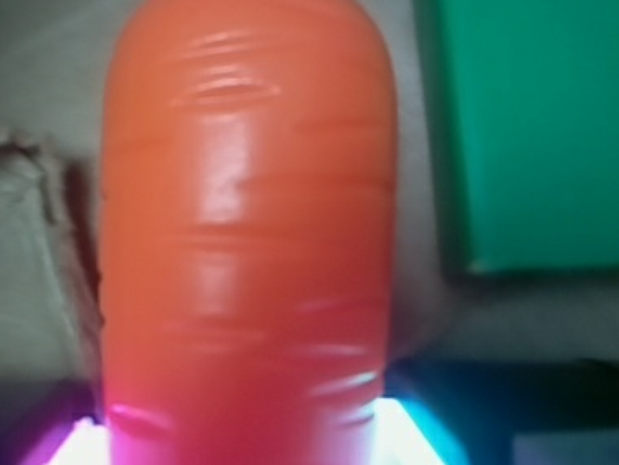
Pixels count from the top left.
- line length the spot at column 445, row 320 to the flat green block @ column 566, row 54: 1.3in.
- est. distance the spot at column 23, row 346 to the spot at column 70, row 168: 0.9in.
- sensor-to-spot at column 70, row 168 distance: 2.6in.
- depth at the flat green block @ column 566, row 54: 2.4in.
